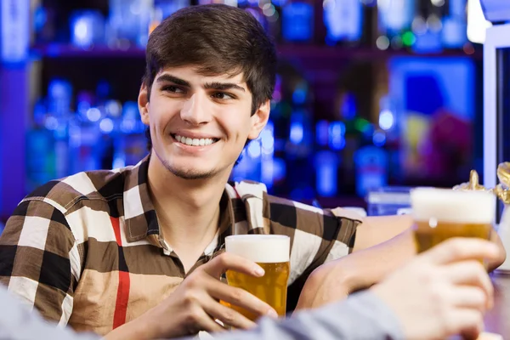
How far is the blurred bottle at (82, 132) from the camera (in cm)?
335.0
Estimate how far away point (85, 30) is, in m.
3.430
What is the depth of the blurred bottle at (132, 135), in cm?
337.5
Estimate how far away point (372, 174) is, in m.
3.459
